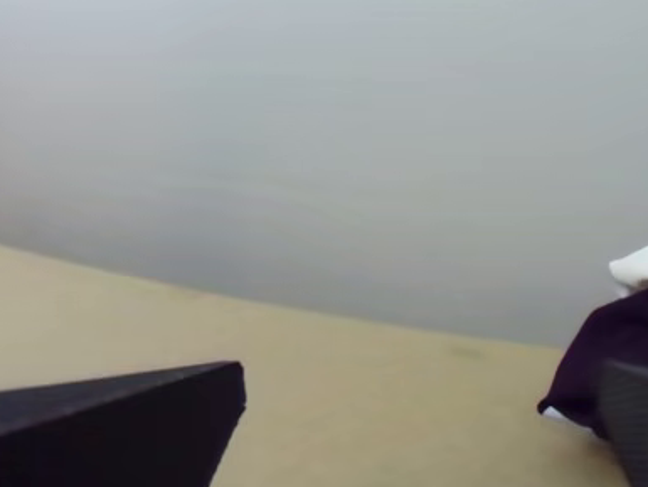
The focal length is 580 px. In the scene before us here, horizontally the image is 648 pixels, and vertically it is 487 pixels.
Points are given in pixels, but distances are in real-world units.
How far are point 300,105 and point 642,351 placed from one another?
0.517 m

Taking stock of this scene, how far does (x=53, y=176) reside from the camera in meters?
0.855

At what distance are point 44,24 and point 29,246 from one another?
364 millimetres

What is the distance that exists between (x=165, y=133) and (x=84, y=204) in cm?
18.9

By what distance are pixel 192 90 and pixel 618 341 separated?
0.619 metres

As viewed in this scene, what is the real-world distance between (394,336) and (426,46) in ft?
1.088

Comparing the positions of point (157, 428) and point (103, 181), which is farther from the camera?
point (103, 181)

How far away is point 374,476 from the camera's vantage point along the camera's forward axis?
12.87 inches

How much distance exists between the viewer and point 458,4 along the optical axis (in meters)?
0.612

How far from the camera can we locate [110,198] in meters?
0.820

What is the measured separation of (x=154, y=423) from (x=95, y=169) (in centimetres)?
82.2

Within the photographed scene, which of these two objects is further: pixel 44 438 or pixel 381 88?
pixel 381 88

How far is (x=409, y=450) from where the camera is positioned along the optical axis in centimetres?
35.6

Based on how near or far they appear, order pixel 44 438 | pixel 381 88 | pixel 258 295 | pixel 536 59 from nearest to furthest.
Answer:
pixel 44 438 < pixel 536 59 < pixel 381 88 < pixel 258 295

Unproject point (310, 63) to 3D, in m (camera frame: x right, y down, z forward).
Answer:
(-0.021, -0.219, 0.684)

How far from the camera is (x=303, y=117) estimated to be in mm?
699

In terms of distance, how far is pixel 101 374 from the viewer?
0.424m

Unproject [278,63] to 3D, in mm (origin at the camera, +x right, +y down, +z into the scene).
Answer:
(-61, -223, 697)

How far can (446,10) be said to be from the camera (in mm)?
618

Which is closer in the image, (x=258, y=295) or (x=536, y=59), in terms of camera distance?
(x=536, y=59)

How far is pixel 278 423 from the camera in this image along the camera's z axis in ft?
1.251

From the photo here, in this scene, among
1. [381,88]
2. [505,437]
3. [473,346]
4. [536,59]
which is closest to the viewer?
[505,437]

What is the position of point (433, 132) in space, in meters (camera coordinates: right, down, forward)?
(0.124, -0.128, 0.650)
